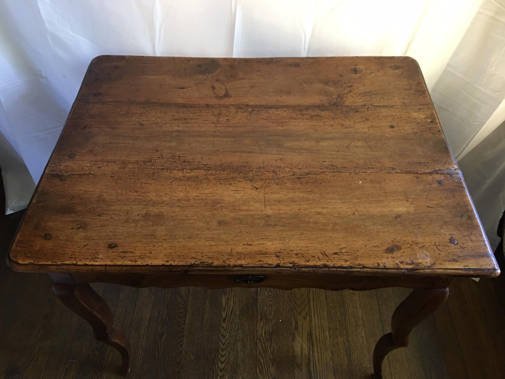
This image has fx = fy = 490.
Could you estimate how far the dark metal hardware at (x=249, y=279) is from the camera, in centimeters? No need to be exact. 97 cm
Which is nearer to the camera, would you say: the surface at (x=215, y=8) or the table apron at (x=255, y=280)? the table apron at (x=255, y=280)
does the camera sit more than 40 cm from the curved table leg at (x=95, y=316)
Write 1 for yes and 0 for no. 1
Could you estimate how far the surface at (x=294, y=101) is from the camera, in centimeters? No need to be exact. 111 cm
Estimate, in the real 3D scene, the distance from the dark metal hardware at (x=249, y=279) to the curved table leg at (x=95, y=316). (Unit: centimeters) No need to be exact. 36 cm
